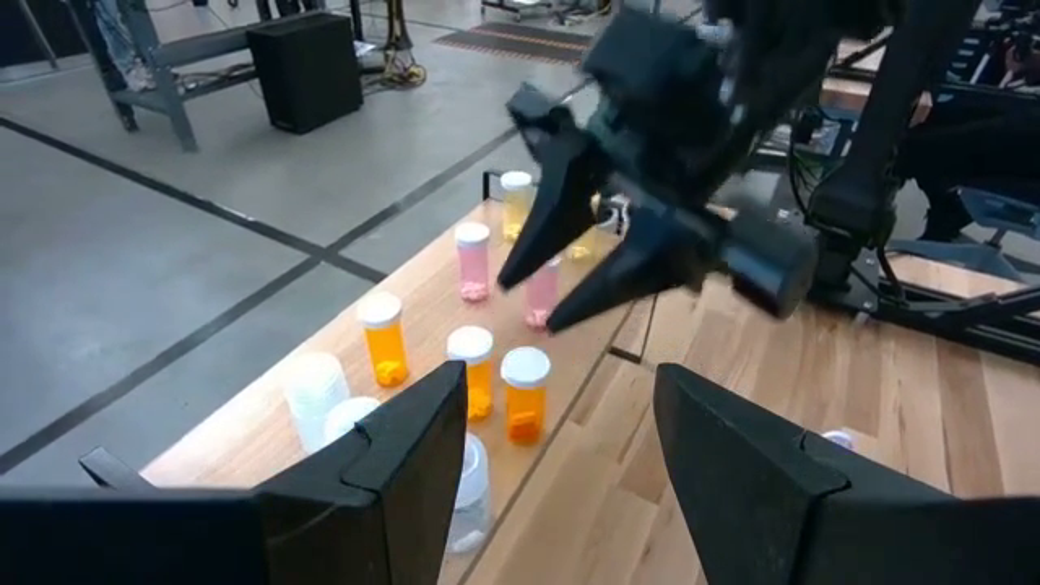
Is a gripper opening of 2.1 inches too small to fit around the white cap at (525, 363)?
no

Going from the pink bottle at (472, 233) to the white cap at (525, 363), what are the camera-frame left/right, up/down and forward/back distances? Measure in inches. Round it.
2 inches to the right, 3 inches down, 4 inches back

